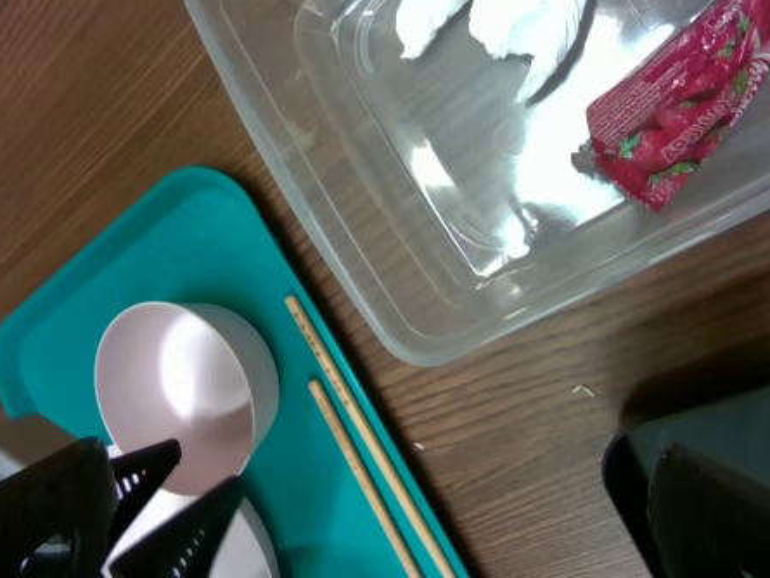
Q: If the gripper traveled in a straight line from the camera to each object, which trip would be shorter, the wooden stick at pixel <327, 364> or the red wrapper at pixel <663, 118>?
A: the red wrapper
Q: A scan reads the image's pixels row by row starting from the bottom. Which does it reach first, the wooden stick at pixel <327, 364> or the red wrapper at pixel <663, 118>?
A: the wooden stick
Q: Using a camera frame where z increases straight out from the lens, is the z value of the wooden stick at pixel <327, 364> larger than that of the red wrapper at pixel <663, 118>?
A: yes
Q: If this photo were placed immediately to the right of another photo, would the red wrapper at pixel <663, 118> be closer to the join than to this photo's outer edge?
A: no
